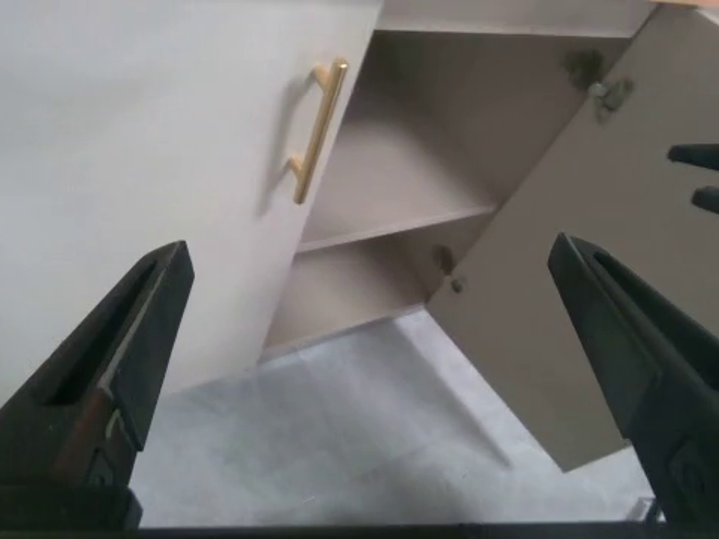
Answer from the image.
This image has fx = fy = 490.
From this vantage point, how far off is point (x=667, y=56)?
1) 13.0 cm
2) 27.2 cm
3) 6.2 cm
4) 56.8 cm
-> 4
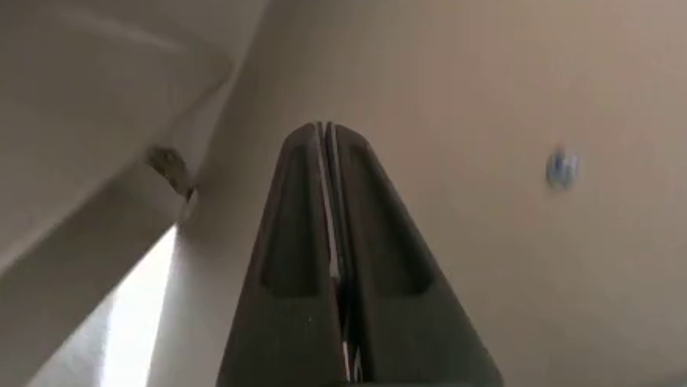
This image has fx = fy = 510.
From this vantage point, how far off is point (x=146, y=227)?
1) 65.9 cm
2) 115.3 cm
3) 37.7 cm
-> 1
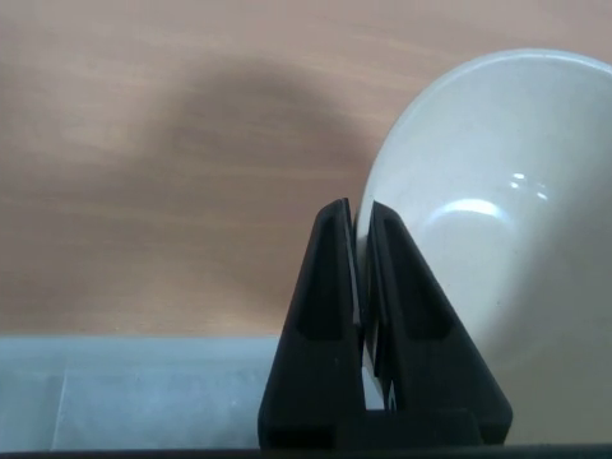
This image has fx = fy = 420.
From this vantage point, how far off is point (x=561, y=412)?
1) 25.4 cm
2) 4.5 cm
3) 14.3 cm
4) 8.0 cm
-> 3
